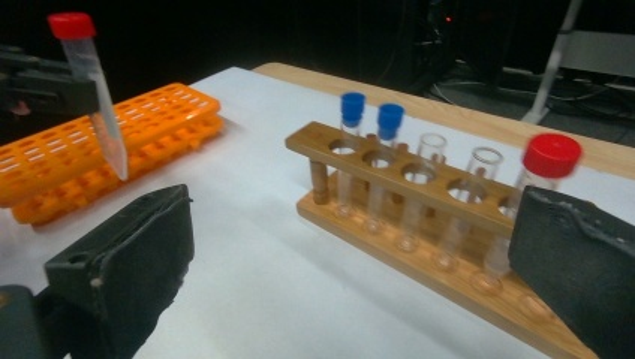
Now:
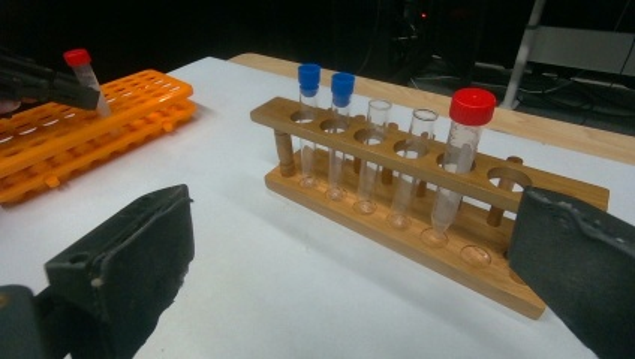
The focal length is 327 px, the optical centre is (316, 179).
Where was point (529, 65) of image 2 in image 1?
[560, 70]
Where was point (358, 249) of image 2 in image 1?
[399, 290]
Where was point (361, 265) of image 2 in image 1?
[404, 309]
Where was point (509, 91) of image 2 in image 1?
[539, 99]
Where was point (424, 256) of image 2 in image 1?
[475, 304]
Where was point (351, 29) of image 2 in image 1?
[374, 34]
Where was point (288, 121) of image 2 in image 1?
[326, 151]
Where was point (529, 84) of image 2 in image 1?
[559, 90]
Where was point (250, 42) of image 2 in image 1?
[272, 47]
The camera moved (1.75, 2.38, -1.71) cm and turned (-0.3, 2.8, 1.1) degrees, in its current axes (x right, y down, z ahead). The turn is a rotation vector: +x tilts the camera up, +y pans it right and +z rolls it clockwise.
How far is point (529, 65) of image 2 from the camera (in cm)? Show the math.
Match in image 1: (560, 70)
Lens distortion: small
Corrected for the turn = (560, 70) rotated by (0.3, -2.8, -1.1) degrees = (534, 67)
Shift in x = 534 - 529 = 5 px, too small to triangulate
Depth ~ 184.3 cm
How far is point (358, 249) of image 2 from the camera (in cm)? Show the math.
Match in image 1: (399, 290)
Lens distortion: small
Corrected for the turn = (399, 290) rotated by (0.3, -2.8, -1.1) degrees = (384, 285)
Shift in y = 285 - 249 = 36 px
Pixels from centre = 285 - 179 = 106 px
Depth = (focal length * move down - pixels from centre * move ahead) / shift = (327 * 2.38 - 106 * (-1.71)) / 36 = (778.26 - (-181.26)) / 36 = 959.52 / 36 = 26.7 cm
